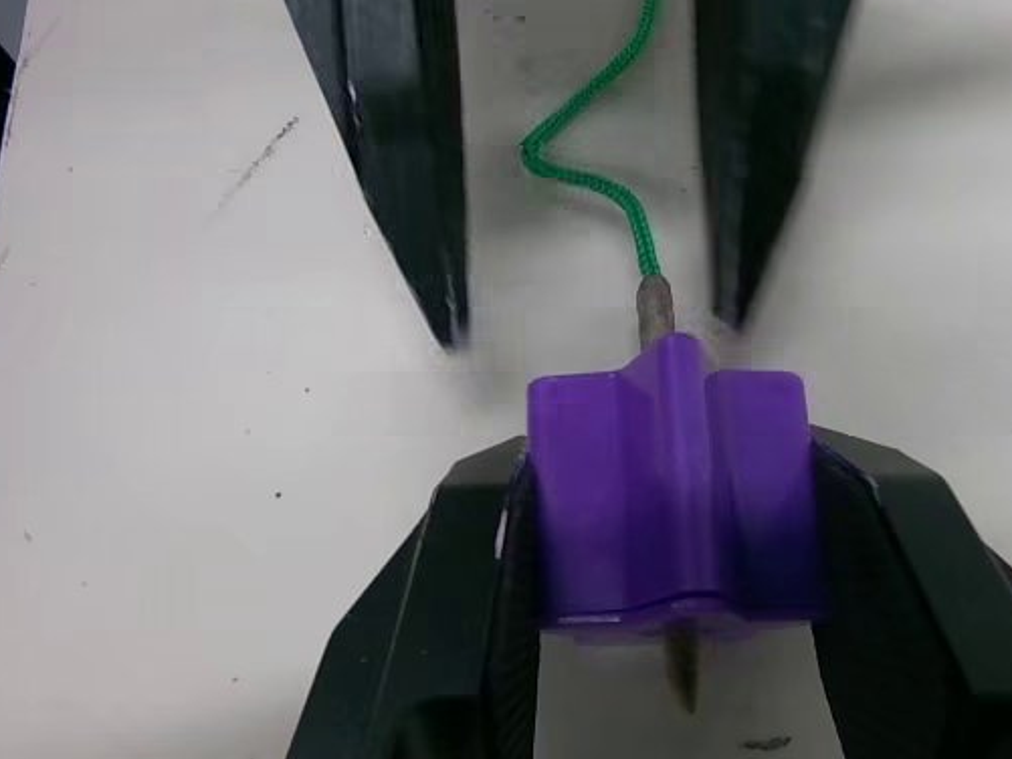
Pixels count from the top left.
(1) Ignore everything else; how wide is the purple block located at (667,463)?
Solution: It's about 29 mm across.
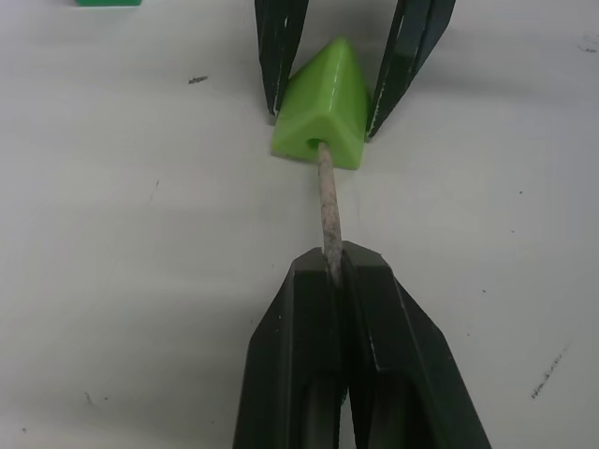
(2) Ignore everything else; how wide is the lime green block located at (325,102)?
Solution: It's about 29 mm across.
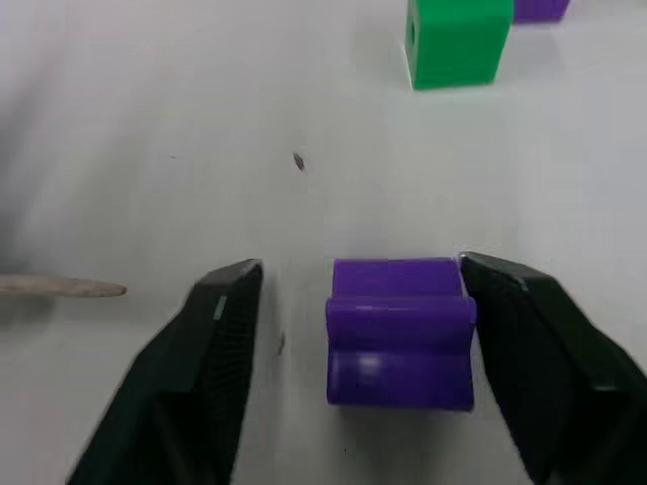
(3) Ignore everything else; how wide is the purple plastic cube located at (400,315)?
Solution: It's about 29 mm across.
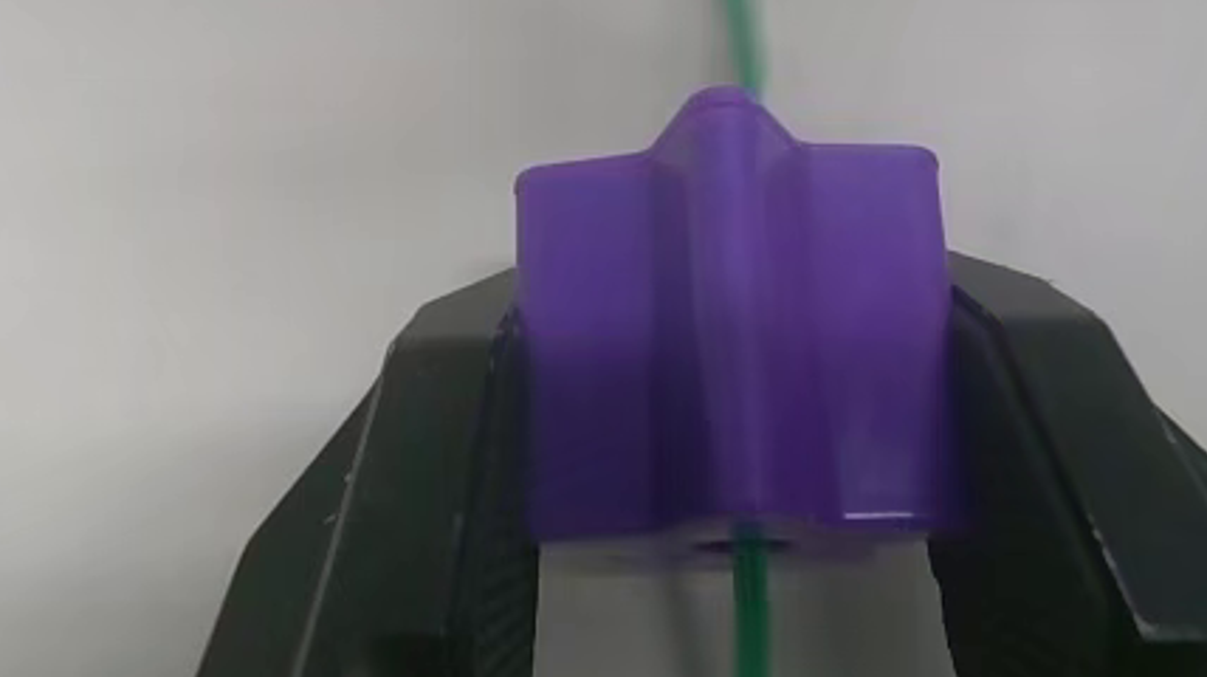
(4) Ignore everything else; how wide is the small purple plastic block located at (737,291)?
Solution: It's about 31 mm across.
